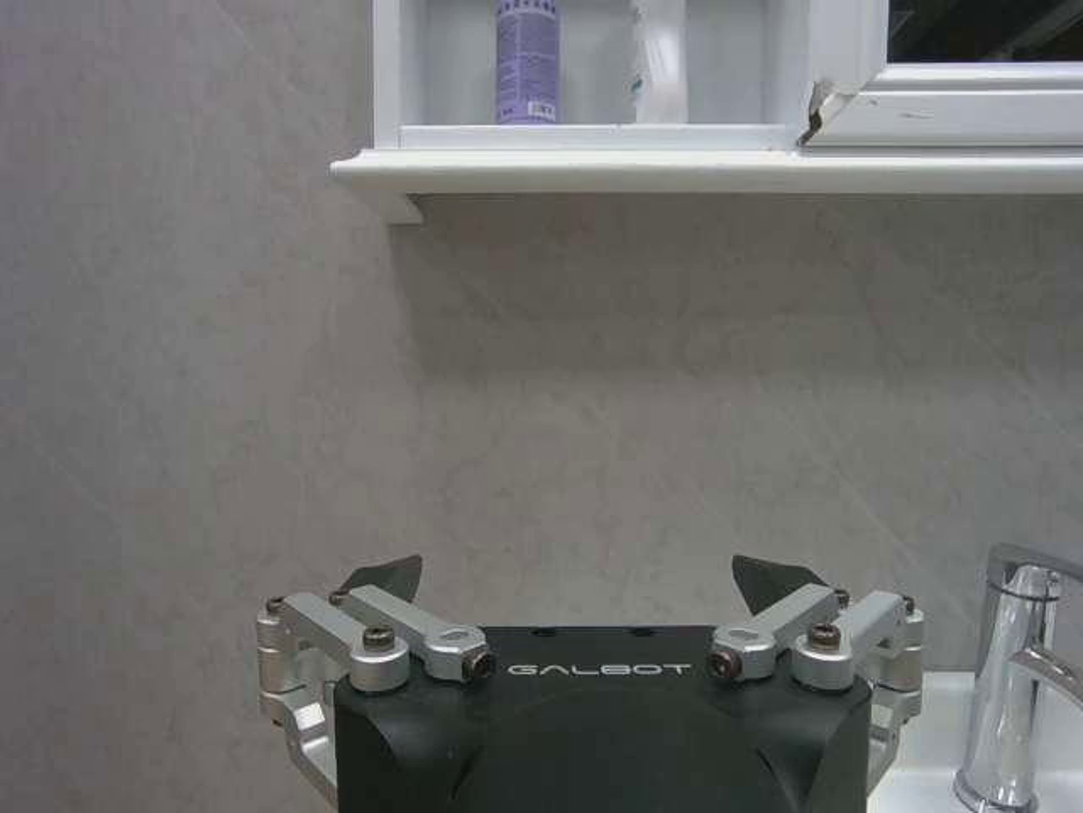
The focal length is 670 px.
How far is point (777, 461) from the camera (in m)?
0.541
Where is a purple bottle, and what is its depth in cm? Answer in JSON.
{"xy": [520, 63], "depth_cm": 44.2}
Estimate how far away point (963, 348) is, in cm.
53.0
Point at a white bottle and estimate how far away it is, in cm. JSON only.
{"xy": [660, 75], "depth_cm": 44.9}
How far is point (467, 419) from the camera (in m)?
0.547
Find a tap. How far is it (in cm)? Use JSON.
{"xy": [1017, 661], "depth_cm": 45.1}
